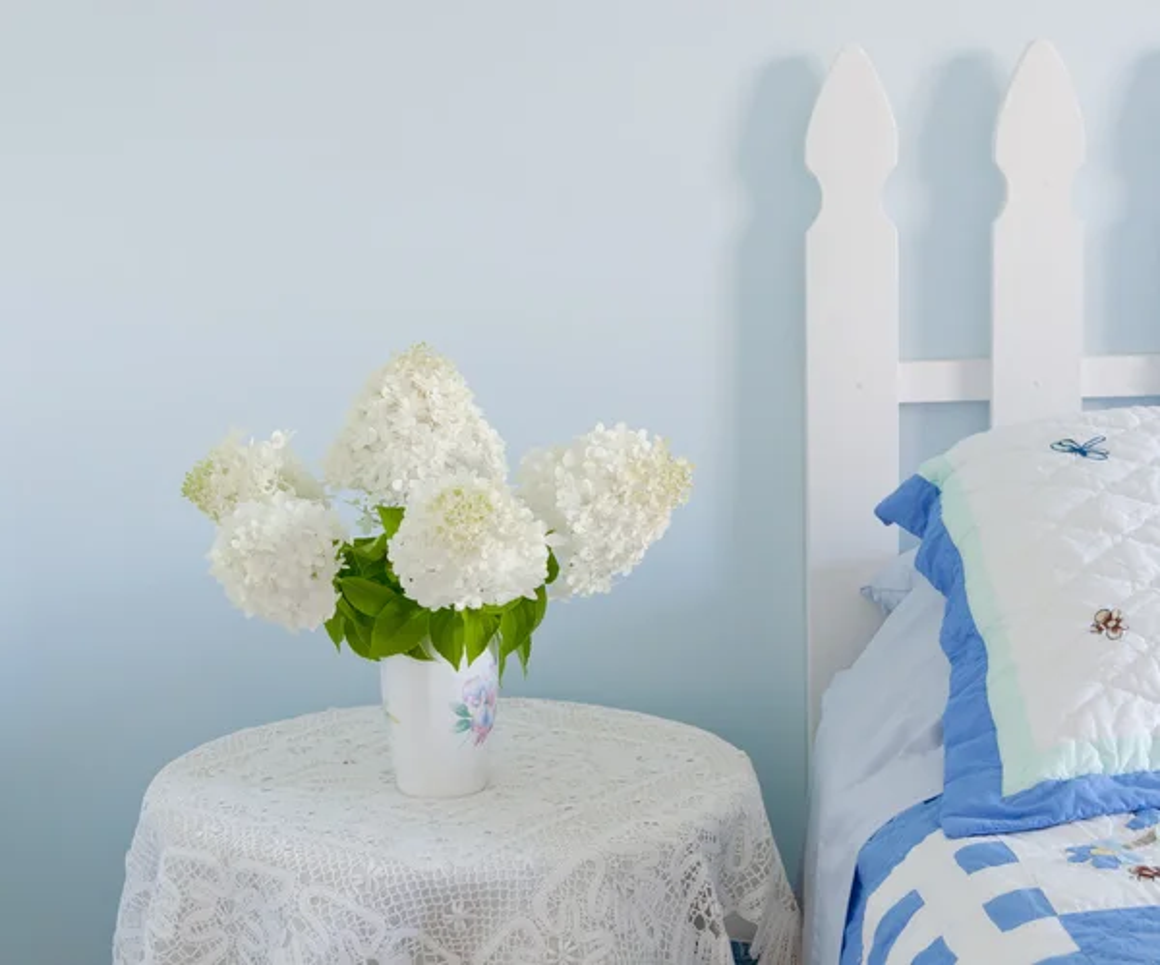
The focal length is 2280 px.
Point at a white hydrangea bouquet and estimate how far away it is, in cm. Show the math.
Location: (430, 530)
Opposite edges: (213, 542), (666, 523)
Size in the image = sqrt((666 - 213)**2 + (542 - 523)**2) = 453 px
Physical size ~ 41.9 cm
Depth = focal length * physical size / size in the image = 2280 * 41.9 / 453 = 210.9 cm
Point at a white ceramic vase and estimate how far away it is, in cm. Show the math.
Location: (439, 724)
Opposite edges: (435, 656), (443, 795)
Size in the image = sqrt((443 - 435)**2 + (795 - 656)**2) = 139 px
Physical size ~ 13.4 cm
Depth = focal length * physical size / size in the image = 2280 * 13.4 / 139 = 219.8 cm
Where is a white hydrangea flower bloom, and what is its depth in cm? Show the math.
Location: (412, 432)
Opposite edges: (327, 470), (474, 403)
Size in the image = sqrt((474 - 327)**2 + (470 - 403)**2) = 162 px
Physical size ~ 15.0 cm
Depth = focal length * physical size / size in the image = 2280 * 15.0 / 162 = 211.1 cm
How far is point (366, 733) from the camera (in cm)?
242.3
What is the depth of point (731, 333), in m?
2.62
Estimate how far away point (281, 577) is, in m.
2.06
